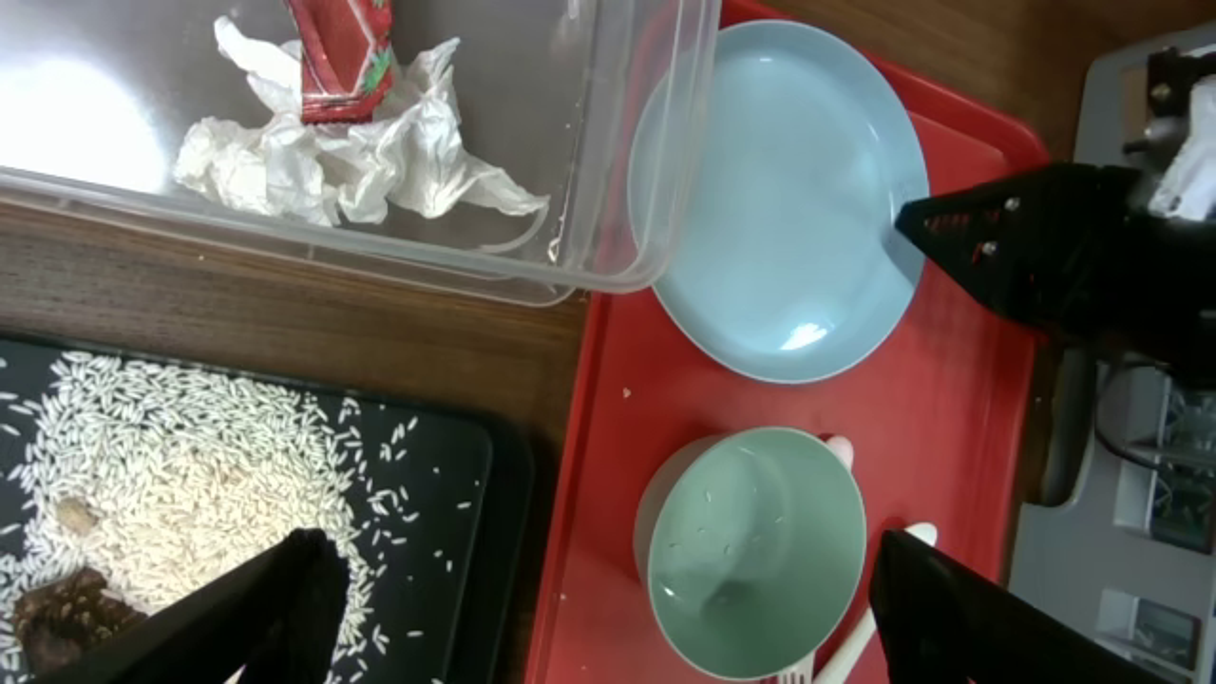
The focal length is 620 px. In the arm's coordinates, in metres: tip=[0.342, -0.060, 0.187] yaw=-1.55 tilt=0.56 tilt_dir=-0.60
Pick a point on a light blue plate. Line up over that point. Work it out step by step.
Light blue plate: at (787, 285)
Where the gripper would land: (458, 416)
Offset right in the picture ≈ 0.175 m
Offset up in the picture ≈ 0.065 m
Picture right, in the arm's axes = (cos(yaw), sin(yaw)) = (cos(-1.55), sin(-1.55)) = (0.021, -1.000)
Picture up, in the arm's axes = (-sin(yaw), cos(yaw)) = (1.000, 0.021)
Move = offset right × picture right + offset up × picture up = 0.175 × (0.021, -1.000) + 0.065 × (1.000, 0.021) = (0.069, -0.174) m
New position = tip + move = (0.342, -0.060) + (0.069, -0.174) = (0.411, -0.234) m
Length of the move = √(0.069² + (-0.174)²) = 0.187 m
Lined up to begin with (within 0.02 m)? 0.187 ≥ 0.02, so no
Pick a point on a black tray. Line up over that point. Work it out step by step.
Black tray: at (462, 443)
Where the gripper would land: (458, 416)
Offset right in the picture ≈ 0.003 m
Offset up in the picture ≈ -0.013 m
Picture right, in the arm's axes = (cos(yaw), sin(yaw)) = (cos(-1.55), sin(-1.55)) = (0.021, -1.000)
Picture up, in the arm's axes = (-sin(yaw), cos(yaw)) = (1.000, 0.021)
Move = offset right × picture right + offset up × picture up = 0.003 × (0.021, -1.000) + (-0.013) × (1.000, 0.021) = (-0.013, -0.003) m
New position = tip + move = (0.342, -0.060) + (-0.013, -0.003) = (0.329, -0.063) m
Length of the move = √((-0.013)² + (-0.003)²) = 0.013 m
Lined up to begin with (within 0.02 m)? 0.013 < 0.02, so yes
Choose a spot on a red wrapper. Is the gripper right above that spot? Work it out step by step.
Red wrapper: at (339, 105)
Where the gripper would land: (458, 416)
Offset right in the picture ≈ -0.047 m
Offset up in the picture ≈ 0.113 m
Picture right, in the arm's axes = (cos(yaw), sin(yaw)) = (cos(-1.55), sin(-1.55)) = (0.021, -1.000)
Picture up, in the arm's axes = (-sin(yaw), cos(yaw)) = (1.000, 0.021)
Move = offset right × picture right + offset up × picture up = -0.047 × (0.021, -1.000) + 0.113 × (1.000, 0.021) = (0.112, 0.049) m
New position = tip + move = (0.342, -0.060) + (0.112, 0.049) = (0.454, -0.011) m
Length of the move = √(0.112² + 0.049²) = 0.122 m
Lined up (within 0.02 m)? 0.122 ≥ 0.02, so no
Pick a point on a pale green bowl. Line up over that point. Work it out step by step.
Pale green bowl: at (749, 532)
Where the gripper would land: (458, 416)
Offset right in the picture ≈ 0.154 m
Offset up in the picture ≈ -0.069 m
Picture right, in the arm's axes = (cos(yaw), sin(yaw)) = (cos(-1.55), sin(-1.55)) = (0.021, -1.000)
Picture up, in the arm's axes = (-sin(yaw), cos(yaw)) = (1.000, 0.021)
Move = offset right × picture right + offset up × picture up = 0.154 × (0.021, -1.000) + (-0.069) × (1.000, 0.021) = (-0.066, -0.155) m
New position = tip + move = (0.342, -0.060) + (-0.066, -0.155) = (0.276, -0.215) m
Length of the move = √((-0.066)² + (-0.155)²) = 0.168 m
Lined up to begin with (within 0.02 m)? 0.168 ≥ 0.02, so no
